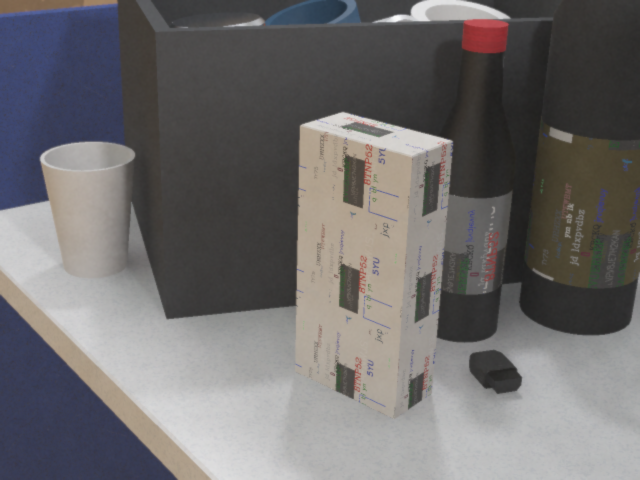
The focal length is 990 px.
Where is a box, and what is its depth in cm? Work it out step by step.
Position in the image: (370, 258)
Edges: (354, 399), (377, 121)
Apparent size = √((377 − 354)² + (399 − 121)²) = 279 px
True size ≈ 18.4 cm
Depth = focal length × true size / apparent size = 990 × 18.4 / 279 = 65.3 cm
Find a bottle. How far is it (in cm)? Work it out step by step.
Position in the image: (477, 189)
Edges: (475, 341), (477, 19)
Apparent size = √((477 − 475)² + (341 − 19)²) = 322 px
True size ≈ 23.5 cm
Depth = focal length × true size / apparent size = 990 × 23.5 / 322 = 72.3 cm
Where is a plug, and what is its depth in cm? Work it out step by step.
Position in the image: (494, 371)
Edges: (475, 352), (513, 390)
Apparent size = √((513 − 475)² + (390 − 352)²) = 54 px
True size ≈ 3.9 cm
Depth = focal length × true size / apparent size = 990 × 3.9 / 54 = 71.5 cm
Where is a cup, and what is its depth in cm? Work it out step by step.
Position in the image: (91, 205)
Edges: (87, 142), (87, 277)
Apparent size = 277 − 142 = 135 px
True size ≈ 11.5 cm
Depth = focal length × true size / apparent size = 990 × 11.5 / 135 = 84.3 cm
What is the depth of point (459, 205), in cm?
69.6
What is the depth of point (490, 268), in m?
0.718
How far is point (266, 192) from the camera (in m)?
0.740
